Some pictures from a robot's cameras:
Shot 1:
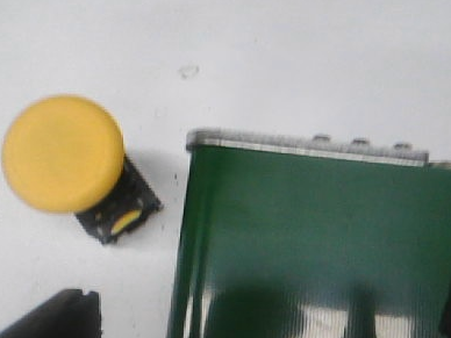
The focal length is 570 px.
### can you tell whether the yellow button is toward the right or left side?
Left.

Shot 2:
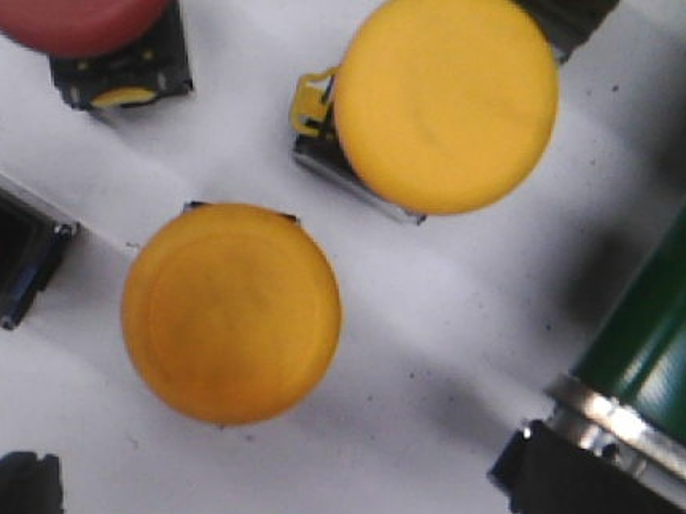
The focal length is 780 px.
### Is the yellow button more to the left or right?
Left.

